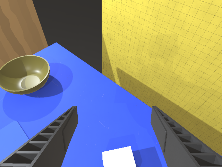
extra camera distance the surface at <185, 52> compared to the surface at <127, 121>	15 cm
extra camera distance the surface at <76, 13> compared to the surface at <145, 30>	180 cm
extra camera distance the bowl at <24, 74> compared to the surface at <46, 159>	36 cm
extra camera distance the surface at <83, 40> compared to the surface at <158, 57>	134 cm
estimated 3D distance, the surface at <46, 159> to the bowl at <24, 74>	42 cm
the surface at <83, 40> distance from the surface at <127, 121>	176 cm
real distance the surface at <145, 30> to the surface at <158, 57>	12 cm
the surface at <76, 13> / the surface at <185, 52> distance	226 cm
